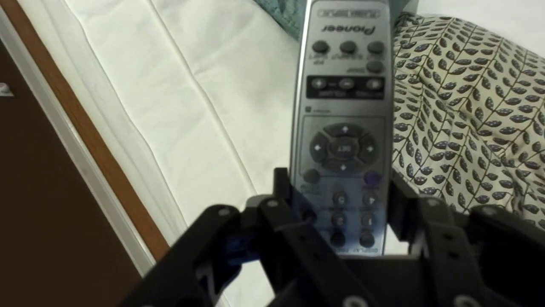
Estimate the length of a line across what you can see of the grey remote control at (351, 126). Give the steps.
Real size ≈ 4.4 cm
Endpoints: (293, 123), (392, 129)
Size in pixels = √((392 - 293)² + (129 - 123)²) = 99 px
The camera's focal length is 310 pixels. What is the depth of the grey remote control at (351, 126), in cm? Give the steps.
Distance = focal length · real size / size in pixels = 310 · 4.4 / 99 = 13.8 cm
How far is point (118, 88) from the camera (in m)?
0.438
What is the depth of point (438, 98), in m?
0.461
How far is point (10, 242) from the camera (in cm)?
122.8
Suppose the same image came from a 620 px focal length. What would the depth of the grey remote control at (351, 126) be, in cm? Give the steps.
Distance = focal length · real size / size in pixels = 620 · 4.4 / 99 = 27.6 cm
